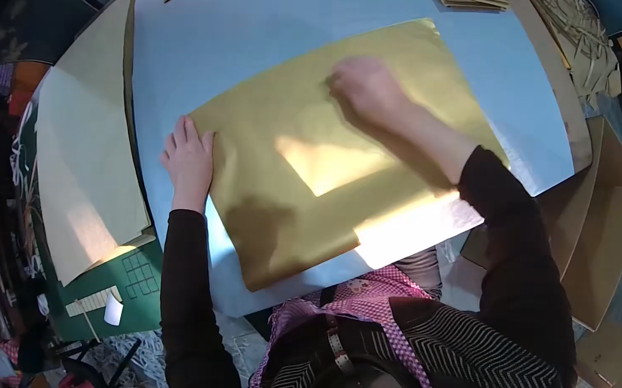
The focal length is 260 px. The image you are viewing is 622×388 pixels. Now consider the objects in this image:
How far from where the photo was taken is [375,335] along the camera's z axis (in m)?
0.23

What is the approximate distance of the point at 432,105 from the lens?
0.37 meters

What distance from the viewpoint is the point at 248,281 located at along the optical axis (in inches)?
15.38

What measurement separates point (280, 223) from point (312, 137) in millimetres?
144

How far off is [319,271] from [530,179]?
0.46m

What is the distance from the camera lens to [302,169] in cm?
40.8

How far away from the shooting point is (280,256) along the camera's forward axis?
390 mm

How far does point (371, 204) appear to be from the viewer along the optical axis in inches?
15.58

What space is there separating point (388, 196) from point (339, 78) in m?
0.19

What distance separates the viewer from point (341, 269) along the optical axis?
0.41 m

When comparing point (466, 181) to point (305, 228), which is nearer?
point (466, 181)

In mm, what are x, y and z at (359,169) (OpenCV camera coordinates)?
(76, -40, 402)

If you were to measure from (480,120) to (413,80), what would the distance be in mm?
140

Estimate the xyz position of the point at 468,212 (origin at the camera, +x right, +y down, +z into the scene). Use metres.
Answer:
(0.274, 0.029, 0.394)

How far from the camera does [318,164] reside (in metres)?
0.41

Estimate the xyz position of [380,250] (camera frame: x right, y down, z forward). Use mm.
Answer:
(111, 91, 400)

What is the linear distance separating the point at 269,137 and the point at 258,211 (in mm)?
120

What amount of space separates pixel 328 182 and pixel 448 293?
884mm

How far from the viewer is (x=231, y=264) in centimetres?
42.3
